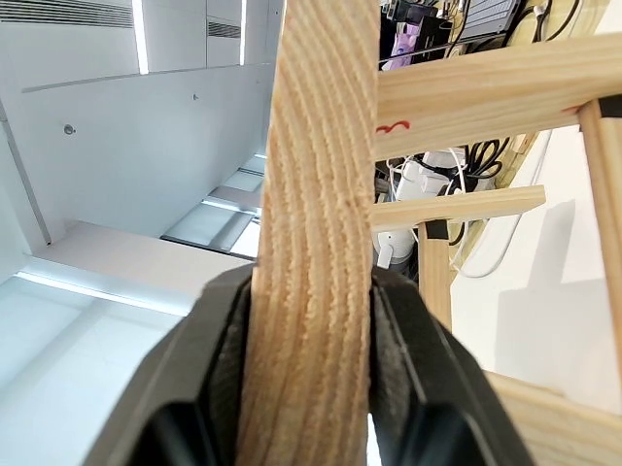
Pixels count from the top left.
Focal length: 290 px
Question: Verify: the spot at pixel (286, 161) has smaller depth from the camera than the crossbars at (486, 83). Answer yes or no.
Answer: yes

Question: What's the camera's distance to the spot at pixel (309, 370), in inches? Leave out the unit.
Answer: 2.6

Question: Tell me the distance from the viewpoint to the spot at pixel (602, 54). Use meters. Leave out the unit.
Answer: 0.102

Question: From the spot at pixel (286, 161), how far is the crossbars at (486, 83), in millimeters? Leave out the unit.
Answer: 84

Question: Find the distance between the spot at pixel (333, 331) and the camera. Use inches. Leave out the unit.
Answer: 2.6

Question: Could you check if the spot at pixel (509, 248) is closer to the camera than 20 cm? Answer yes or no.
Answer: no

